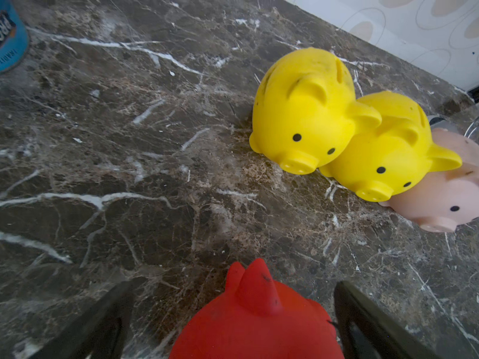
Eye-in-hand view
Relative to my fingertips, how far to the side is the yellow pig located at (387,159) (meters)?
right: 0.152m
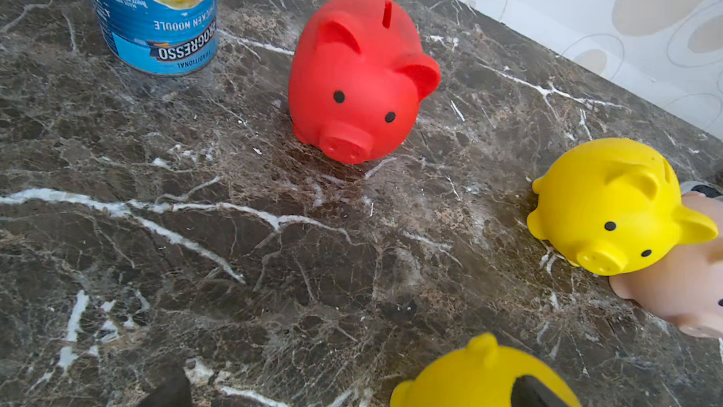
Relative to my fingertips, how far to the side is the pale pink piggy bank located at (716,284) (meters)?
right: 0.301m
